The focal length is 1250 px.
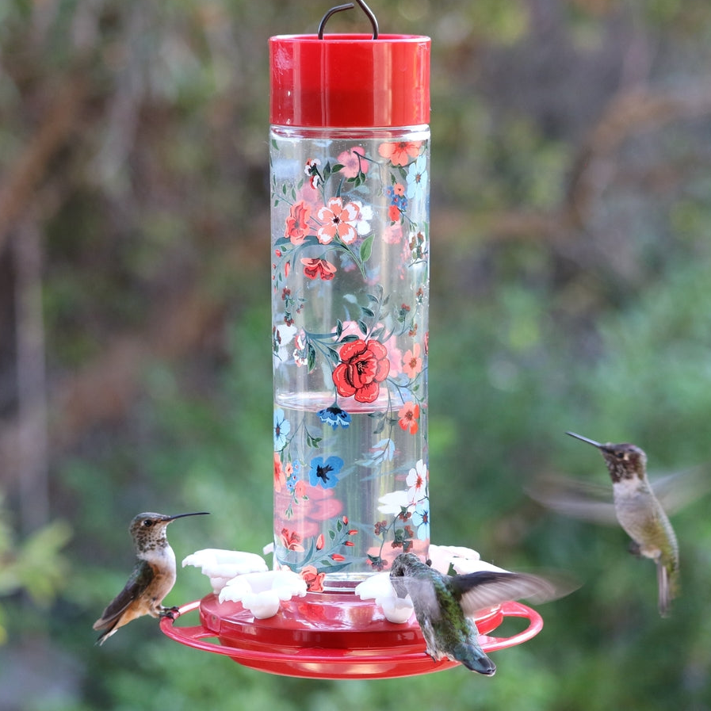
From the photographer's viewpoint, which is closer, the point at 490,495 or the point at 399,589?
the point at 399,589

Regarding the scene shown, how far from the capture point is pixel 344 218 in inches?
85.2

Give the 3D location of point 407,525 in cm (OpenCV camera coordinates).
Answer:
(9, 30, 224)

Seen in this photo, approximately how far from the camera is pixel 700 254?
751 centimetres

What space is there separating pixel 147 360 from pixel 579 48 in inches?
133

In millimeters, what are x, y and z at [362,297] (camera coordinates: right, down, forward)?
(13, -102, 2198)

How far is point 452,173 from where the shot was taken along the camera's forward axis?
674cm

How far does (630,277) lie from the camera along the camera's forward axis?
749 centimetres

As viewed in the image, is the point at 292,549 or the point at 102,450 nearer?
the point at 292,549

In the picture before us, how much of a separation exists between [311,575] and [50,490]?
5.33 meters

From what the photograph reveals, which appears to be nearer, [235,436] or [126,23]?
[126,23]

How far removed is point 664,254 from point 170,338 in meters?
3.22

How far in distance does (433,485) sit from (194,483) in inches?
53.8

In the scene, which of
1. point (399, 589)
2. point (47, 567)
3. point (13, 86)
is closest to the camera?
point (399, 589)

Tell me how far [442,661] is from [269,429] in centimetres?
370

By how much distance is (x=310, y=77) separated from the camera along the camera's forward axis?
2.04 meters

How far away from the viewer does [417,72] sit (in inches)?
82.4

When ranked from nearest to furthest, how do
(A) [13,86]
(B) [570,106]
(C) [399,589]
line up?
(C) [399,589]
(A) [13,86]
(B) [570,106]

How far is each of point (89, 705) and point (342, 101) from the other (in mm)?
4900

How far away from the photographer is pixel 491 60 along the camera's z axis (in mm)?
7550

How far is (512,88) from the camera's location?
7699mm

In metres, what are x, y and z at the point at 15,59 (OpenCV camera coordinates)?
(-1.45, -1.27, 5.33)

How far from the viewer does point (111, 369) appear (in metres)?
6.79
